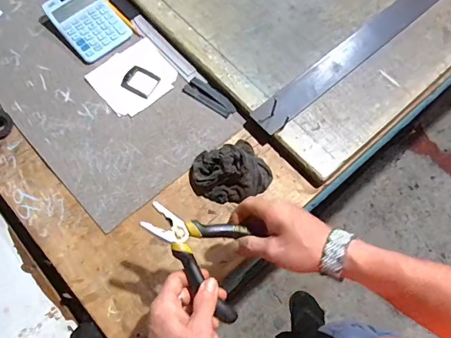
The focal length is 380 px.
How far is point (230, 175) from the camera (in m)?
0.536
